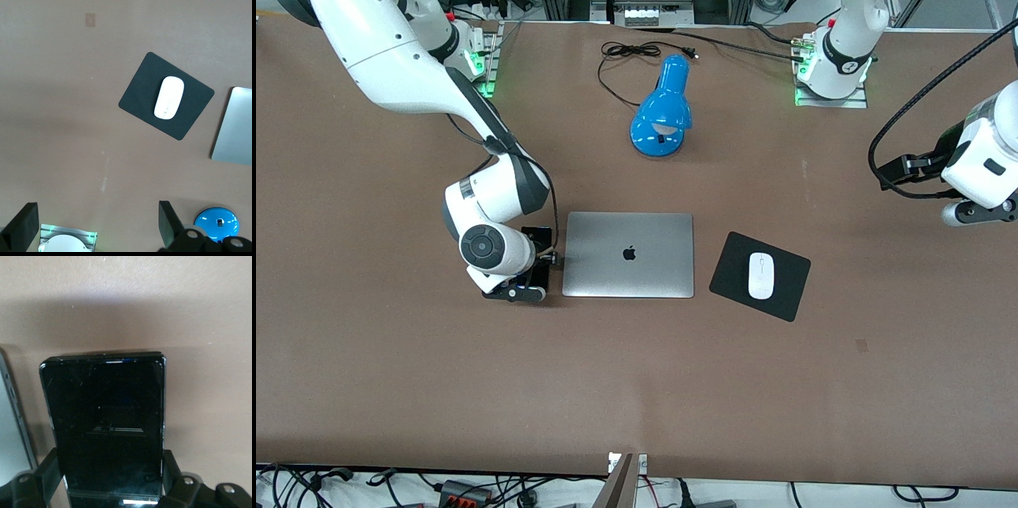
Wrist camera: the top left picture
Does the TCP fall short of the mouse at x=168, y=97 after 20 centimeters along its heading? (Y/N)
Y.
Estimate how far the mouse at x=168, y=97 sits to the left or right of the gripper tips. I need it in cm.
right 15.6
From the wrist camera's point of view, how high or low is the mouse at x=168, y=97 relative to the gripper's aim? I need it in cm.
up 10.9
